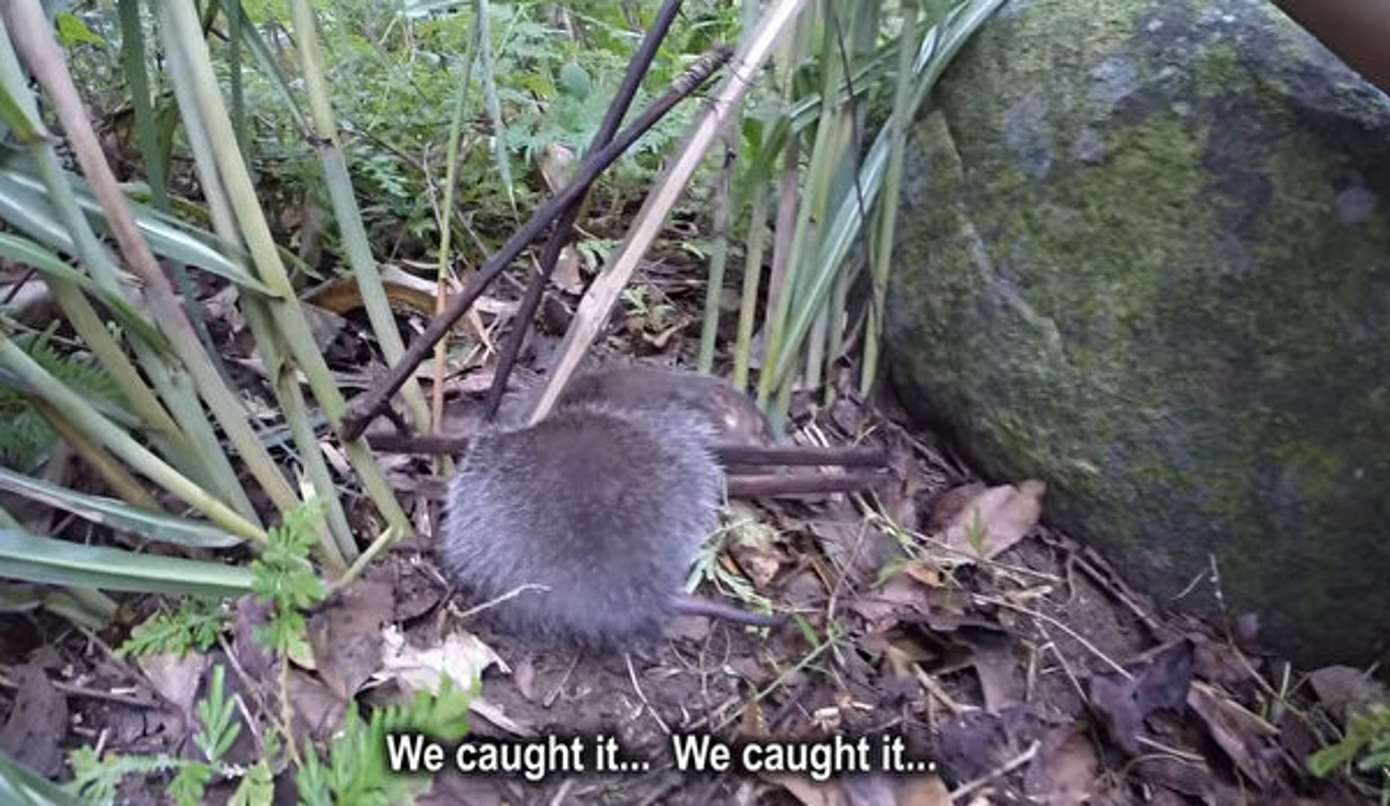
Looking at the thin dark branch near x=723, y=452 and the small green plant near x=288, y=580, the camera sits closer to the small green plant.
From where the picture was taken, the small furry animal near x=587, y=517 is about 56.4cm away.
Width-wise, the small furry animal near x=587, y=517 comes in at 9.9cm.
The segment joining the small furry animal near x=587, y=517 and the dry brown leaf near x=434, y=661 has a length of 8.6cm.
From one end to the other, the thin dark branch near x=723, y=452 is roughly 24.3cm.
